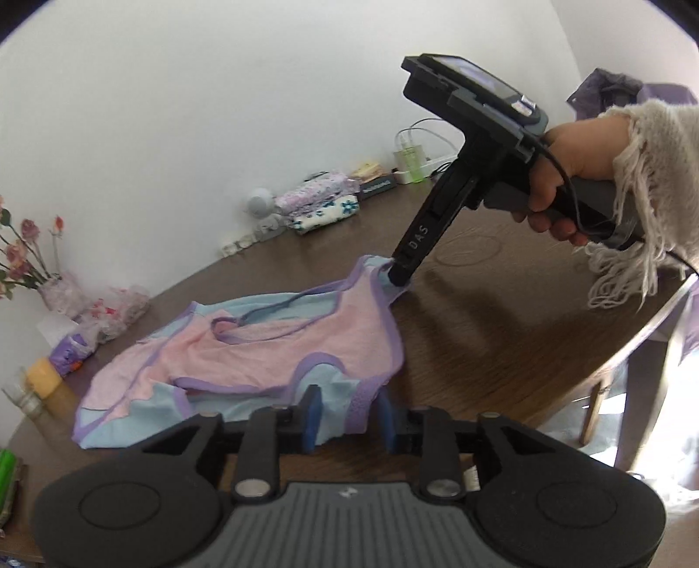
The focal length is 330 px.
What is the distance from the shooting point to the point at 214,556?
0.039 metres

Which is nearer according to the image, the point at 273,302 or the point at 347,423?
the point at 347,423

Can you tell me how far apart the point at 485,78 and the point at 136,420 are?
40.2 centimetres

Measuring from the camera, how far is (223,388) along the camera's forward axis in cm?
24.6

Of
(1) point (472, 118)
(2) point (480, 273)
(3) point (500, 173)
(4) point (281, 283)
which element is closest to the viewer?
(1) point (472, 118)

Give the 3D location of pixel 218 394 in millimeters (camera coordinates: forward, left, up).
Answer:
(249, 109, -64)

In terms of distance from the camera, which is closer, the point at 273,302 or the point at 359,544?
the point at 359,544

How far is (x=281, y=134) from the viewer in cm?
73.6

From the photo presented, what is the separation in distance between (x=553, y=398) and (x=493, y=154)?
14.3cm

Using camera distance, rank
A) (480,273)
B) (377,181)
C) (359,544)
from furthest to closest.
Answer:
1. (377,181)
2. (480,273)
3. (359,544)

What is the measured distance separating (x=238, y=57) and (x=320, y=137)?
1.092 feet

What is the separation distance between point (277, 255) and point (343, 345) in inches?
15.52

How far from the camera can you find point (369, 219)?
0.572 m

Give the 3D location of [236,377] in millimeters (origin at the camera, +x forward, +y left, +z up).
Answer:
(264, 96, -52)

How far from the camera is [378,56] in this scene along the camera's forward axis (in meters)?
0.678

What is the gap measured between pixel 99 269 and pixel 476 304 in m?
1.001

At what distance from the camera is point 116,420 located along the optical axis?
28.0 cm

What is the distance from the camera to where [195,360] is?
31.9 centimetres

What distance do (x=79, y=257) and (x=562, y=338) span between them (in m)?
1.119

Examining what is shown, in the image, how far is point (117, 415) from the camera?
0.290 meters

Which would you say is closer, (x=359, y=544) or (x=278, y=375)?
(x=359, y=544)

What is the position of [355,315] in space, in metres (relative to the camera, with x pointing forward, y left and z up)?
(0.281, -0.006, 0.001)

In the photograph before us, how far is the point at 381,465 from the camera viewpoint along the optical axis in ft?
0.514
